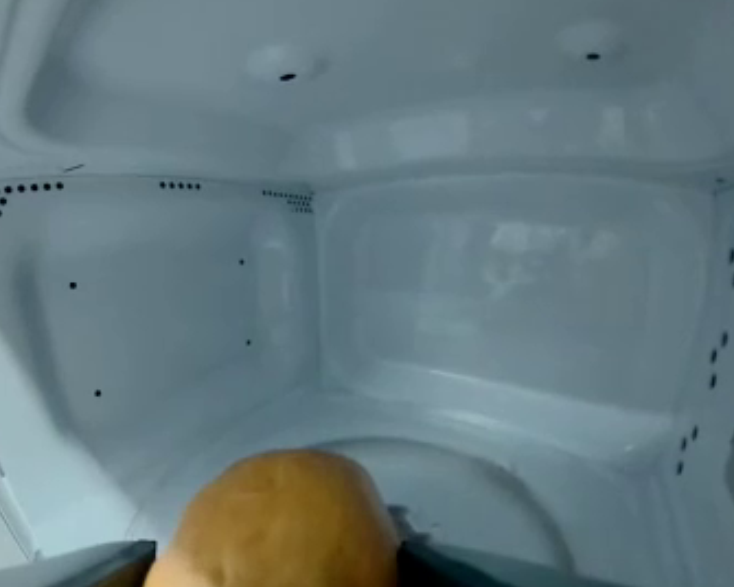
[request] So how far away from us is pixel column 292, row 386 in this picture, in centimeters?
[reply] 27 centimeters
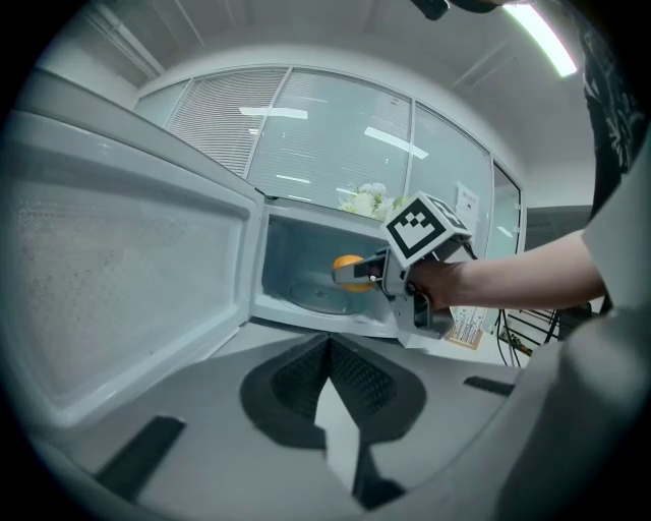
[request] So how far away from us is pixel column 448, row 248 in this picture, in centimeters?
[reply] 17 centimeters
